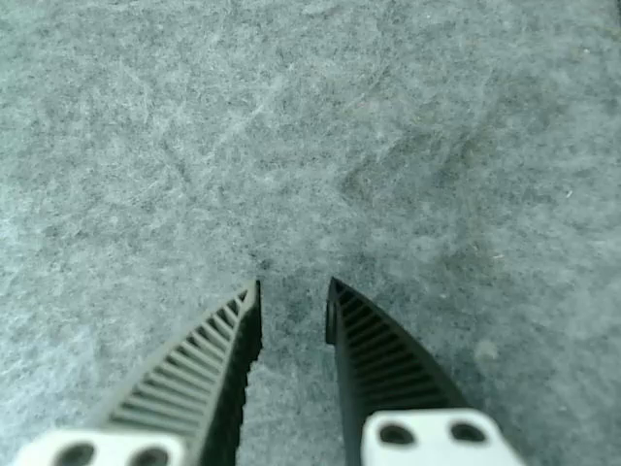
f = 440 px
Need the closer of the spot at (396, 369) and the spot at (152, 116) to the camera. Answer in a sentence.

The spot at (396, 369) is nearer.

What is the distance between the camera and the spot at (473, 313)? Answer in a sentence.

The spot at (473, 313) sits about 0.141 meters away.

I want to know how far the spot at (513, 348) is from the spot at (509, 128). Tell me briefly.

Close to 0.074 meters.

